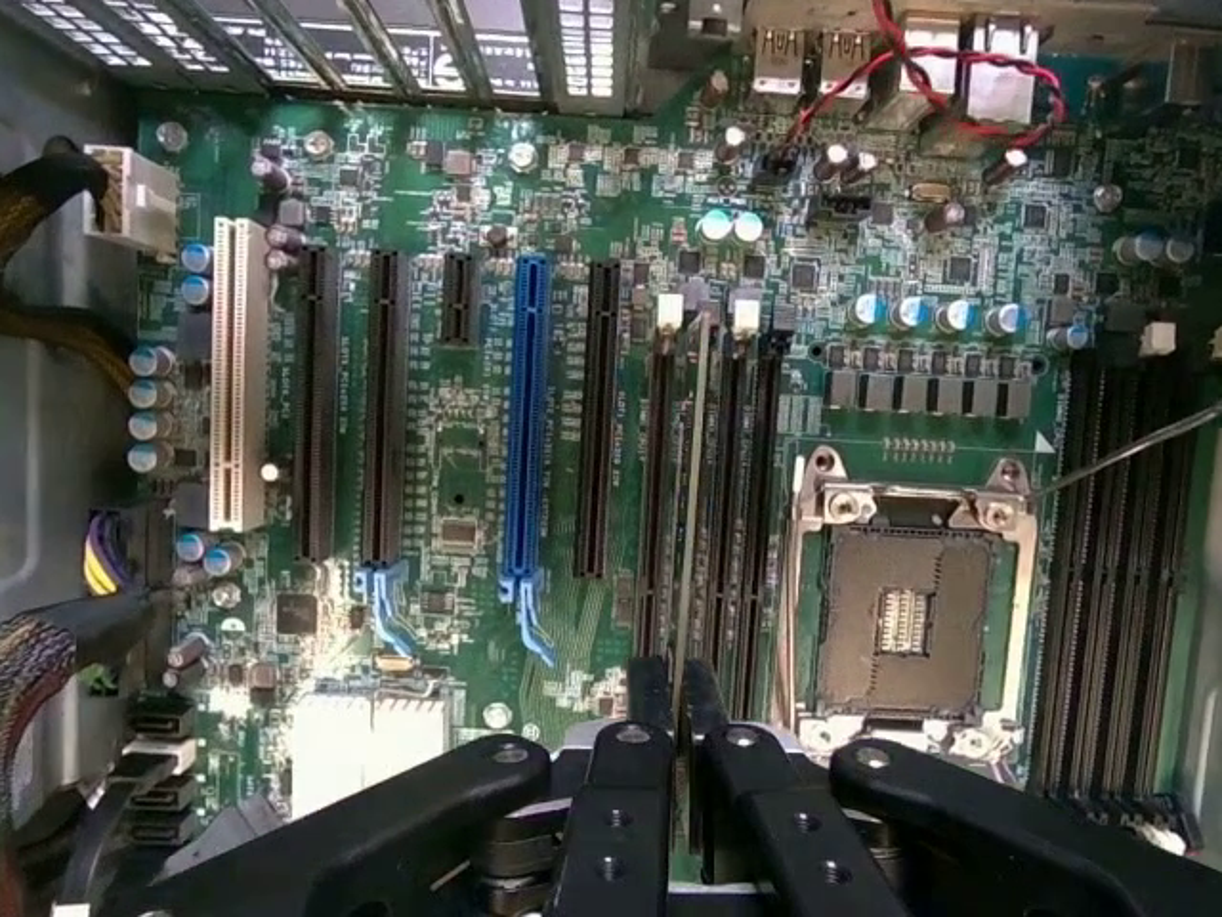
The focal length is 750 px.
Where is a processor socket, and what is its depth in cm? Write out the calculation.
Location: (907, 612)
Endpoints: (780, 599), (1030, 614)
Size in the image = √((1030 - 780)² + (614 - 599)²) = 250 px
Actual size ≈ 7.7 cm
Depth = focal length · actual size / size in the image = 750 · 7.7 / 250 = 23.1 cm
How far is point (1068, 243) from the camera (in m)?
0.218
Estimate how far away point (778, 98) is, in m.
0.201
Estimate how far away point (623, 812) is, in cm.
8.8
